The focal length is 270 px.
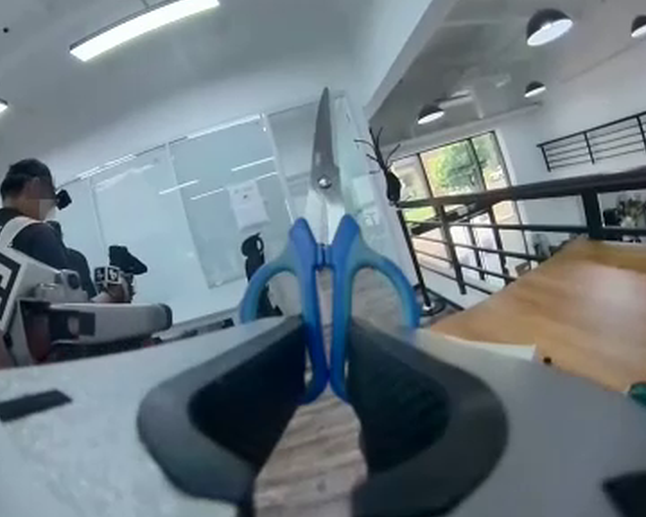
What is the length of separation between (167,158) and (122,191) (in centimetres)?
64.6

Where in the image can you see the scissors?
(325, 268)

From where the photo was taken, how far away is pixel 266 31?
2394 millimetres

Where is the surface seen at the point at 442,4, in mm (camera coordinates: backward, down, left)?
(-1045, -1426, -701)

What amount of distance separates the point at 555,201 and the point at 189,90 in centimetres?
913.8

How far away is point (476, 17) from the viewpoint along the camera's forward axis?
3010 mm

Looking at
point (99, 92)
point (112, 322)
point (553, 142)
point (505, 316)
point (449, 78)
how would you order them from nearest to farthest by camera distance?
point (112, 322) < point (505, 316) < point (99, 92) < point (449, 78) < point (553, 142)

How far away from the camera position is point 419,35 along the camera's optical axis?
1372 mm

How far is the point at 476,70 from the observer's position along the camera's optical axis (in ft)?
15.157

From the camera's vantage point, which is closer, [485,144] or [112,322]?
[112,322]

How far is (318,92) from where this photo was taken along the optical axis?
2571 millimetres

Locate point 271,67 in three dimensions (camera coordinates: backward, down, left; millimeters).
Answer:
(-2483, -2067, 596)

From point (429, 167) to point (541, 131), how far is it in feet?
12.859

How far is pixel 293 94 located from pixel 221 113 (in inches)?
32.01

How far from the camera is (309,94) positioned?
2.566 metres

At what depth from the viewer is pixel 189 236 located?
2.705 metres

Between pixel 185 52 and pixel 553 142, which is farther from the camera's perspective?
pixel 553 142

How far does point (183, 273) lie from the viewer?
275.9cm
